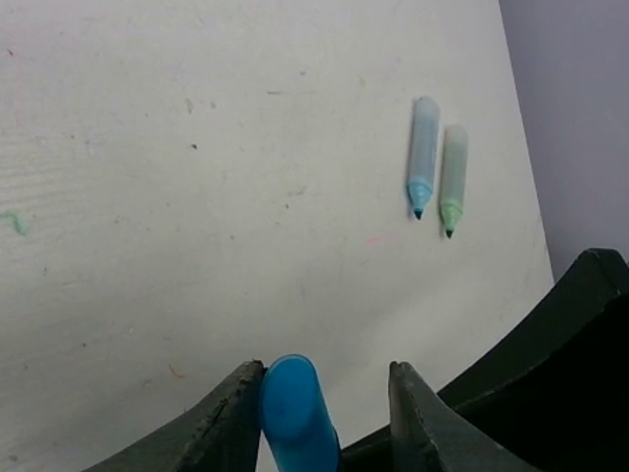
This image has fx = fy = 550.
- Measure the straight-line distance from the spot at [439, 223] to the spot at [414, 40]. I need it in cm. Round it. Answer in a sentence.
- It comes to 15 cm.
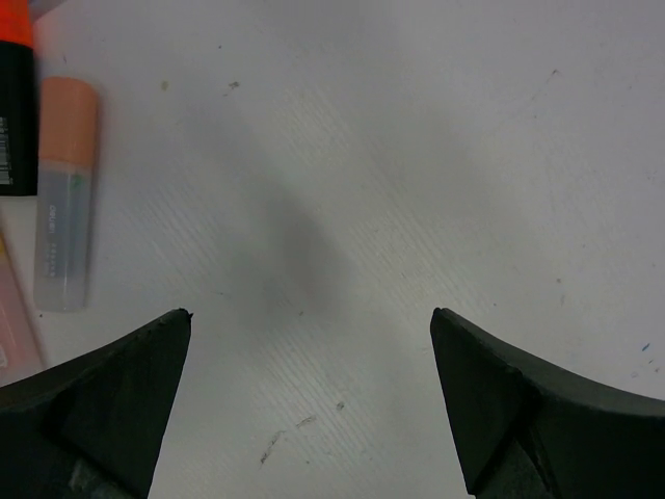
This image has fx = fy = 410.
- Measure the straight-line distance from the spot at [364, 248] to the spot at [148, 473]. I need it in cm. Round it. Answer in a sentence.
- It comes to 15 cm.
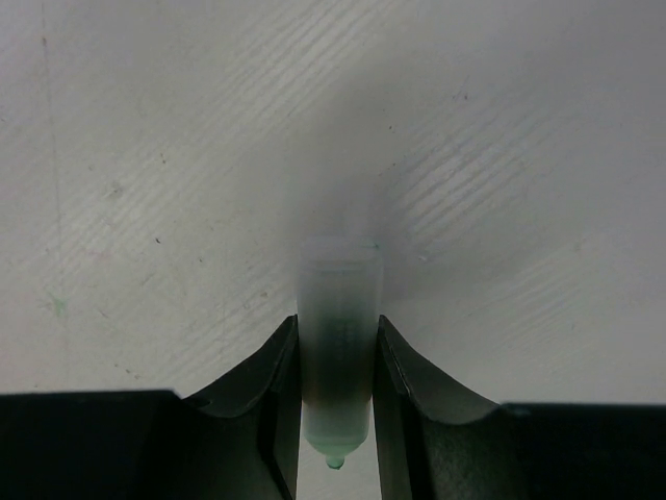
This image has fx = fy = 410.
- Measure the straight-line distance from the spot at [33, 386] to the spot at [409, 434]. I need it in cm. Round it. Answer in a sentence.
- It comes to 19 cm.
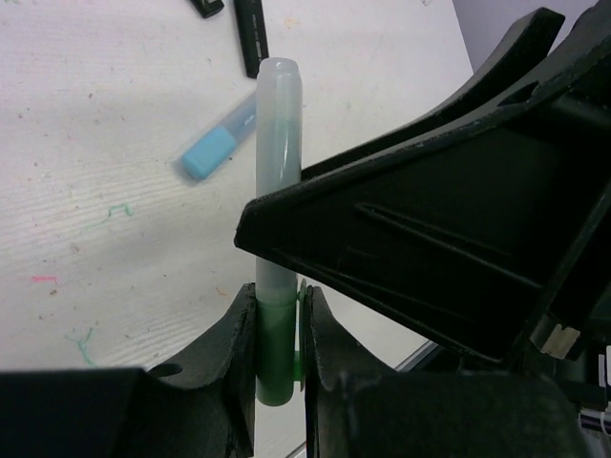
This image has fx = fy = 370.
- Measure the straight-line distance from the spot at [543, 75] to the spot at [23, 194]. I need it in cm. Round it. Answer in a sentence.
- It comes to 27 cm.
